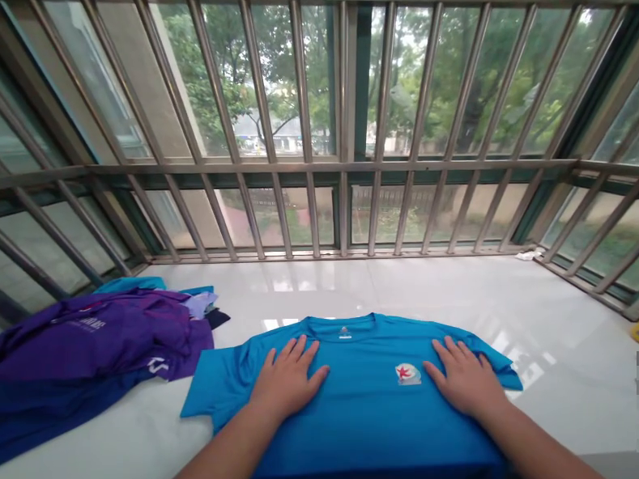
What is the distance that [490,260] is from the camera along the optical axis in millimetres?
911

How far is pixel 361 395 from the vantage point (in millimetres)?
440

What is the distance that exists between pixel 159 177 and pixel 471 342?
1.01 meters

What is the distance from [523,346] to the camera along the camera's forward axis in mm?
960

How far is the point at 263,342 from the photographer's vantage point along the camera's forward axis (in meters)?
0.57

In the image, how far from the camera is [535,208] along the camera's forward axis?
86.0 centimetres

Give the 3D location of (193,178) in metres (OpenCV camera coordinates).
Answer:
(-0.385, -0.247, 0.826)

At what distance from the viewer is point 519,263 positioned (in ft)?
2.87

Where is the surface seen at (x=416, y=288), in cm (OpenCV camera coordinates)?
(43.1, 28.4, 106.4)

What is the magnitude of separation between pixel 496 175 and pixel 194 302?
3.354 feet

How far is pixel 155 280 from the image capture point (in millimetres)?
786

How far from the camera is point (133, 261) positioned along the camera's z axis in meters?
0.98

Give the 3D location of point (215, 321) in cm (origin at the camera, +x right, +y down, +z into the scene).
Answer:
(-25.8, 27.2, 64.8)

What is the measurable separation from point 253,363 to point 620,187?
110.7cm

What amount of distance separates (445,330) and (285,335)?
1.247ft

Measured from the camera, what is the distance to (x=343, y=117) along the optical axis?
2.117 feet
